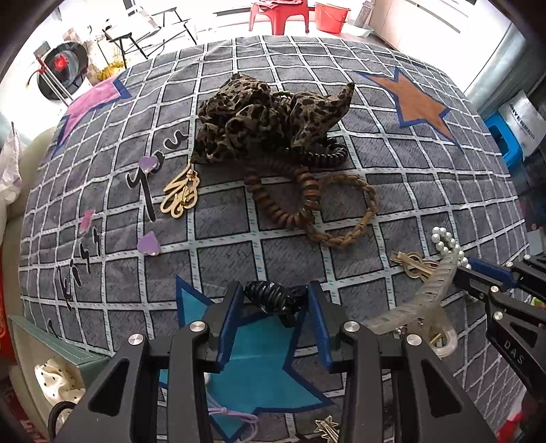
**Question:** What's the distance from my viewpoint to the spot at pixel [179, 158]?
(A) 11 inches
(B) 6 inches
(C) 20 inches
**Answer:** (B) 6 inches

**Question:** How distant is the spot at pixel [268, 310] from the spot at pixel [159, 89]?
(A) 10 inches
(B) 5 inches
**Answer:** (A) 10 inches

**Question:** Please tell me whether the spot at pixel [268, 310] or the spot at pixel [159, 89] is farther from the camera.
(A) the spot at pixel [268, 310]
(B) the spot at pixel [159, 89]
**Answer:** (B) the spot at pixel [159, 89]

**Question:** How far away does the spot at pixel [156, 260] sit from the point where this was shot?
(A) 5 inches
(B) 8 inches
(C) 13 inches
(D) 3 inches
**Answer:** (A) 5 inches

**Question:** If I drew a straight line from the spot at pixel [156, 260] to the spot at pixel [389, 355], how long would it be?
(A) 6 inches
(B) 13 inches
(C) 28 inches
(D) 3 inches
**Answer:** (A) 6 inches

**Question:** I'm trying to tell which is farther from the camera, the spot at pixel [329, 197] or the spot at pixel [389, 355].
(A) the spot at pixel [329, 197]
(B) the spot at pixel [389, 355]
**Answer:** (A) the spot at pixel [329, 197]

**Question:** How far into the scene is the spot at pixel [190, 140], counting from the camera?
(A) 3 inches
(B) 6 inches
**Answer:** (B) 6 inches

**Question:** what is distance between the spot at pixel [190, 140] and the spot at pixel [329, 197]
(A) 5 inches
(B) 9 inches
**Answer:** (A) 5 inches

